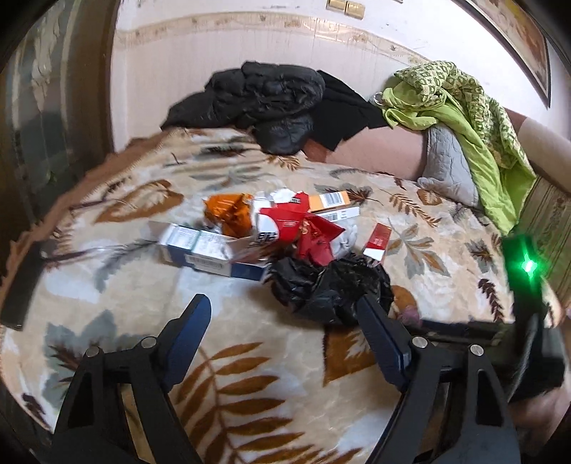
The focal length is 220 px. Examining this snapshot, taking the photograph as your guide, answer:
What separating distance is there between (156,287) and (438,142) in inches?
35.92

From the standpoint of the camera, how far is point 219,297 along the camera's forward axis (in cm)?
20.6

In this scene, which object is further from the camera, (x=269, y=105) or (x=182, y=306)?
(x=269, y=105)

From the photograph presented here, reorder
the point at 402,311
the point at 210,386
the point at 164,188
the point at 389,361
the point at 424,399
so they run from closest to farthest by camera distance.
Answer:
the point at 424,399 < the point at 389,361 < the point at 210,386 < the point at 402,311 < the point at 164,188

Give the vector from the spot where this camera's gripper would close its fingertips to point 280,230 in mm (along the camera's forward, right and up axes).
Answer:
(64, -3, 42)

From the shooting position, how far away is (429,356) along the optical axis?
0.058m

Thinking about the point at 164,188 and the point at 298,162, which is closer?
the point at 164,188

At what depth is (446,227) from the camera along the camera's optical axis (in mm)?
420

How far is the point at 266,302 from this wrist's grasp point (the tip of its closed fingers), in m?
0.088

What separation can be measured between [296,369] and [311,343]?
0.098 ft

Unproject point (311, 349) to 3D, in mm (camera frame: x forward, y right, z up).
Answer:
(177, 24, -99)

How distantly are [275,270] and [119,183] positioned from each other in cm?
39.3

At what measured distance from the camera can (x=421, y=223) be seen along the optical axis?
0.399 metres

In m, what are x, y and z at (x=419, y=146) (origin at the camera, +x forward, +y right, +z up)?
(0.666, 0.511, 0.347)

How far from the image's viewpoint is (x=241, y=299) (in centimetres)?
21.0

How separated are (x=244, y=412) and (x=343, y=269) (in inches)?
5.47

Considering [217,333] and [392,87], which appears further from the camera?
[392,87]

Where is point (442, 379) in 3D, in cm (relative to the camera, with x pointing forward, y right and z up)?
(5.1, 5.7, -5.1)

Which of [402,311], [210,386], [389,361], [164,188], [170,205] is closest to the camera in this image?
[389,361]

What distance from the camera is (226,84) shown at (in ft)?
1.857

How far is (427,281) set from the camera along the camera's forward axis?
273mm

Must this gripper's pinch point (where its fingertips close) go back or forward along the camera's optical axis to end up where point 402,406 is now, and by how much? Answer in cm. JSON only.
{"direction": "back", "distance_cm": 9.0}

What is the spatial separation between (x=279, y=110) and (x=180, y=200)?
1.339 ft

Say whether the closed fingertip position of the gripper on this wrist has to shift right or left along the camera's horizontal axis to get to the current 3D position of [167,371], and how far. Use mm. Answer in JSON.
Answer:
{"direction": "left", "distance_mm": 43}

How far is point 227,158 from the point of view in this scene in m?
0.497

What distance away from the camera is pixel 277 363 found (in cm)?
16.2

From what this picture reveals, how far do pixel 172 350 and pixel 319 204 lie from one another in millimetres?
286
